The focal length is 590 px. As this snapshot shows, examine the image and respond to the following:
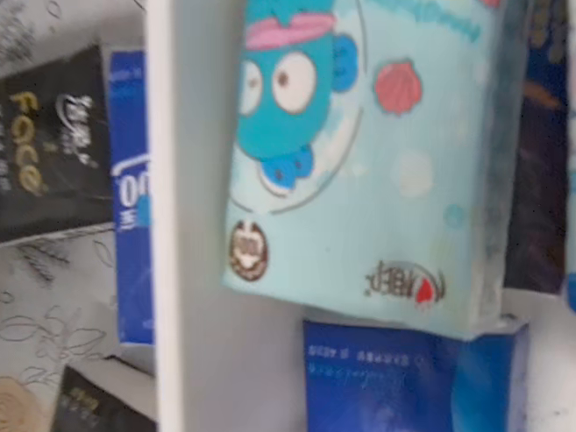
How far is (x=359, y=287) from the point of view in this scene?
0.323 feet

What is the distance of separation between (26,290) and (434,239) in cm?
17.6

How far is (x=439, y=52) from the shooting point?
0.09 meters

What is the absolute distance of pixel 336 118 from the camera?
10.1 centimetres

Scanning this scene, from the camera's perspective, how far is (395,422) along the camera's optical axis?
124 mm

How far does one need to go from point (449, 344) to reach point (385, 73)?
5.5cm

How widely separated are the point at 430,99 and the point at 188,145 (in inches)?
1.85

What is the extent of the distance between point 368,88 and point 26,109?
0.414 feet

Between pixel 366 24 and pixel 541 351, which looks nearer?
pixel 366 24

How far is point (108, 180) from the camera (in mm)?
177

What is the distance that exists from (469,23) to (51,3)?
169mm

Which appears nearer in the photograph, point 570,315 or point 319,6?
point 319,6

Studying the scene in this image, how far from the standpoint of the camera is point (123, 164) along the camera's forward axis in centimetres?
16.6

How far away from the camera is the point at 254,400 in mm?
128

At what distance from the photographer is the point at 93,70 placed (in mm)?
180

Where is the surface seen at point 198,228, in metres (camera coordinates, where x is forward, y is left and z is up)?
(0.117, 0.016, -0.003)

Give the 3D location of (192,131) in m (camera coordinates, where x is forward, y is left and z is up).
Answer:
(0.116, 0.016, 0.014)

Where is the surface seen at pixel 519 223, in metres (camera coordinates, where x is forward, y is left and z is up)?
(0.113, -0.047, -0.001)

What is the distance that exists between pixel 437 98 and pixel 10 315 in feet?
0.62

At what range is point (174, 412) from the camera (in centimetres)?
11.4
